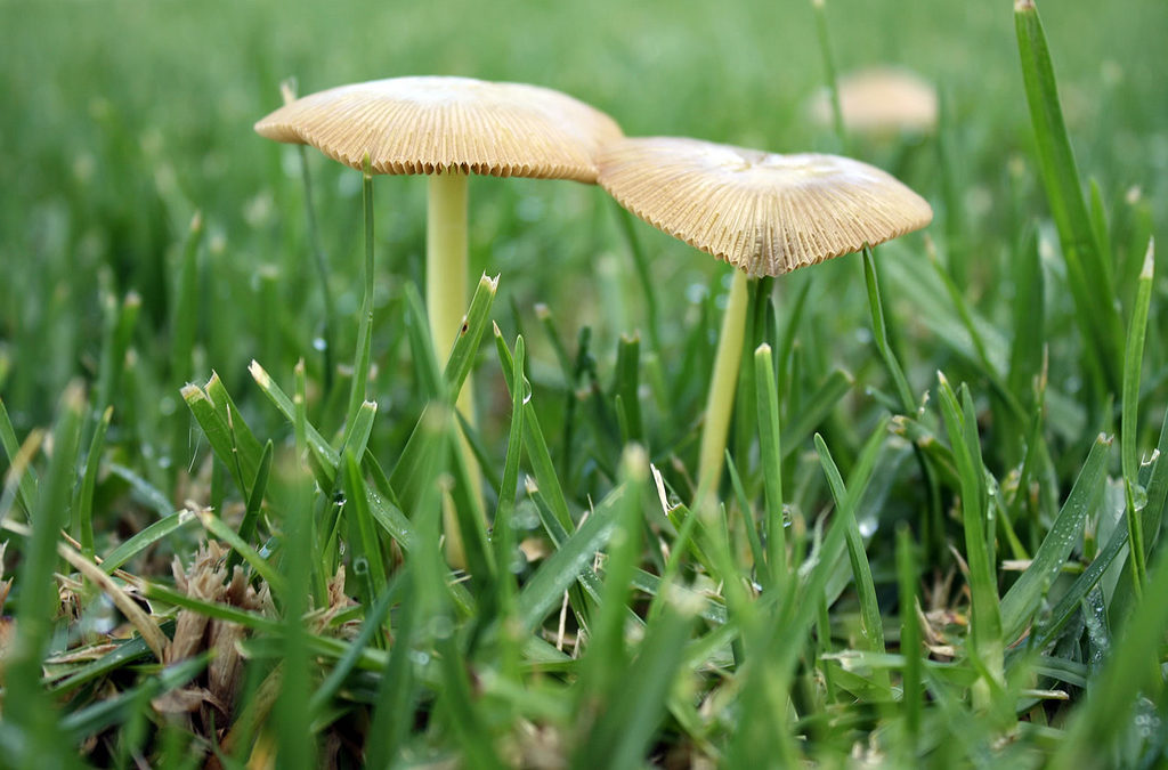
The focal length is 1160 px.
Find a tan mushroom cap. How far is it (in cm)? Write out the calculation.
Pixel: (448, 129)
Opposite edges: (259, 122), (621, 136)
Size in the image = √((621 − 259)² + (136 − 122)²) = 362 px
Actual size ≈ 4.0 cm
Distance from the camera = focal length × actual size ÷ size in the image = 1160 × 4.0 ÷ 362 = 12.8 cm
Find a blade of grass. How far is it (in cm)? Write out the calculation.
Pixel: (1133, 416)
Opposite edges: (1136, 598), (1151, 241)
Size in the image = √((1151 − 1136)² + (598 − 241)²) = 357 px
Actual size ≈ 4.1 cm
Distance from the camera = focal length × actual size ÷ size in the image = 1160 × 4.1 ÷ 357 = 13.3 cm
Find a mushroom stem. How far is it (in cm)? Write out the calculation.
Pixel: (451, 298)
Opposite edges: (444, 172), (465, 565)
Size in the image = √((465 − 444)² + (565 − 172)²) = 394 px
Actual size ≈ 4.9 cm
Distance from the camera = focal length × actual size ÷ size in the image = 1160 × 4.9 ÷ 394 = 14.4 cm
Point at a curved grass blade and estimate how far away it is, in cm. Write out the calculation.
Pixel: (1055, 544)
Opposite edges: (1006, 642), (1109, 439)
Size in the image = √((1109 − 1006)² + (642 − 439)²) = 228 px
Actual size ≈ 2.5 cm
Distance from the camera = focal length × actual size ÷ size in the image = 1160 × 2.5 ÷ 228 = 12.7 cm
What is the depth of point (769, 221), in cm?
12.5
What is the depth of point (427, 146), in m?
0.126
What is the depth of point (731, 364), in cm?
14.6
